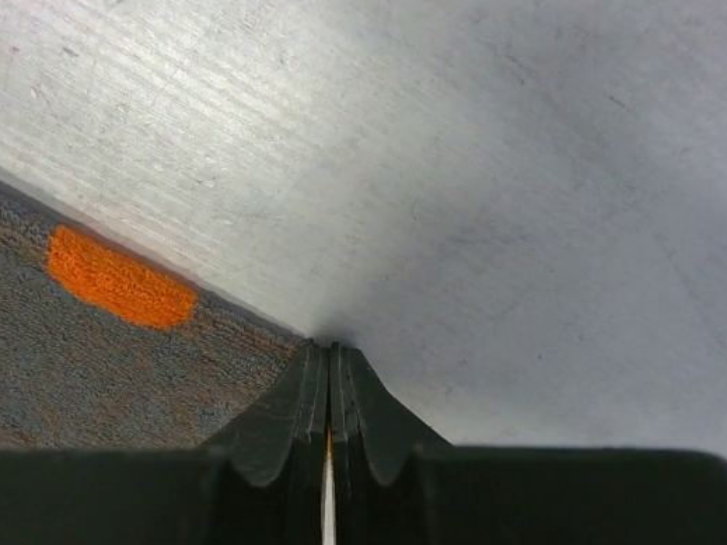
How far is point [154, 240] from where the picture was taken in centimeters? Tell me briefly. About 13.3 cm from the camera.
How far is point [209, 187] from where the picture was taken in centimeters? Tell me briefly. About 12.5 cm from the camera.
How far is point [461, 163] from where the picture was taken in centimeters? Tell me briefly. About 11.8 cm from the camera.
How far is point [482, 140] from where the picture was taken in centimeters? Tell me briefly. About 11.6 cm from the camera.
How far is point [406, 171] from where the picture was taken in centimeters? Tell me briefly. About 12.0 cm from the camera.
